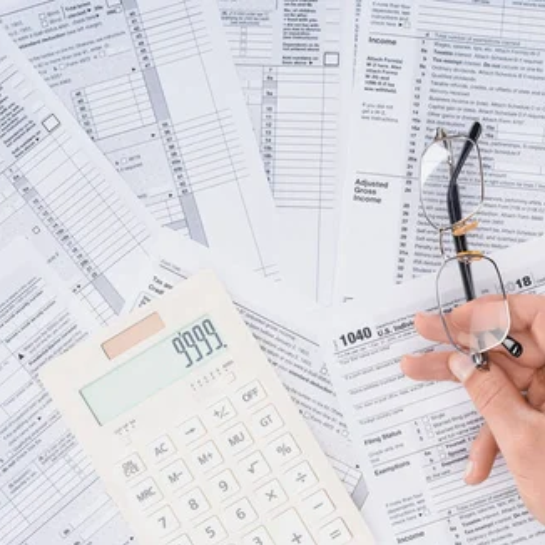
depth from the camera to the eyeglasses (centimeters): 66.9
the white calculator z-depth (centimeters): 66.6
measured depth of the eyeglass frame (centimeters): 64.5
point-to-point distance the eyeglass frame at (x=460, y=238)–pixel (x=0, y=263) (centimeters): 26.4
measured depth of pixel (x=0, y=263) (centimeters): 67.9
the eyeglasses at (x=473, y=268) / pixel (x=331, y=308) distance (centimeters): 8.4
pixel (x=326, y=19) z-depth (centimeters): 68.0
